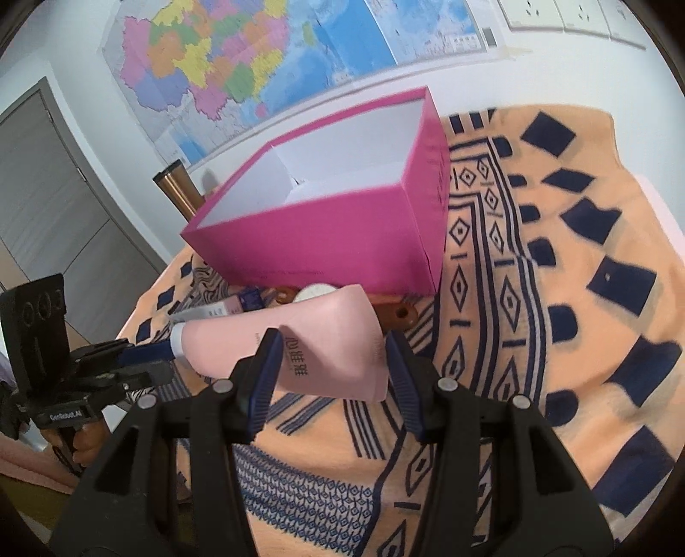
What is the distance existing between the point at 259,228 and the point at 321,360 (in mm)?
135

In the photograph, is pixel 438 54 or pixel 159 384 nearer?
pixel 159 384

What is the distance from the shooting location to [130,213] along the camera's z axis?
1.16 meters

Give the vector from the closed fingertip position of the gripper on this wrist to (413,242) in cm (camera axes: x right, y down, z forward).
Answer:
(5.2, -5.4, 3.5)

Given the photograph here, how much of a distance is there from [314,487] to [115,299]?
61.61 inches

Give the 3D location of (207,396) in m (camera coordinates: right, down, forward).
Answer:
(-0.039, 0.040, 0.069)

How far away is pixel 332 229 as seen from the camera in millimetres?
184

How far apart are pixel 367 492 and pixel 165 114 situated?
2.775 ft

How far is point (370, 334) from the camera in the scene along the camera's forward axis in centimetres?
12.0

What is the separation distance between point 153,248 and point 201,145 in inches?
41.16

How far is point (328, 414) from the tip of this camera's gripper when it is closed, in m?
0.08

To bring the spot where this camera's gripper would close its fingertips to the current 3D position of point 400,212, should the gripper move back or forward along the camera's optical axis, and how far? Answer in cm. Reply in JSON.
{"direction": "forward", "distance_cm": 2.0}

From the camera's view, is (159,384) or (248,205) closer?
(159,384)

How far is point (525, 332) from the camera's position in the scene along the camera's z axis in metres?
0.14

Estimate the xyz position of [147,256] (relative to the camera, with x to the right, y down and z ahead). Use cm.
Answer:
(-108.5, -7.2, 128.2)

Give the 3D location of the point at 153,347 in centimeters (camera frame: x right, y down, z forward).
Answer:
(-14.8, 6.5, 17.5)

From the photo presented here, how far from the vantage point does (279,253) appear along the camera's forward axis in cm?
23.6

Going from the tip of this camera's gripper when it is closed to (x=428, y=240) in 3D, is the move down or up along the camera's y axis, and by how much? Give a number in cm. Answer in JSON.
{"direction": "up", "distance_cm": 5.7}

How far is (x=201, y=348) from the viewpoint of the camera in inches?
6.30

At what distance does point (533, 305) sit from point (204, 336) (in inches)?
9.13

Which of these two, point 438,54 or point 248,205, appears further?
point 248,205

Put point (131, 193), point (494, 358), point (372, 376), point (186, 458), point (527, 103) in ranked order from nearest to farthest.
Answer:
1. point (372, 376)
2. point (494, 358)
3. point (186, 458)
4. point (527, 103)
5. point (131, 193)

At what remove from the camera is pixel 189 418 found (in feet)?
0.21

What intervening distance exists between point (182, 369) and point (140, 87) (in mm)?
773

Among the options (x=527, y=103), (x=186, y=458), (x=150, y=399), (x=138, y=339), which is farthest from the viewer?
(x=138, y=339)

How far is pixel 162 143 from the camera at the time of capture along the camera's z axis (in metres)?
0.63

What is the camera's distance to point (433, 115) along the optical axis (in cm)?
24.2
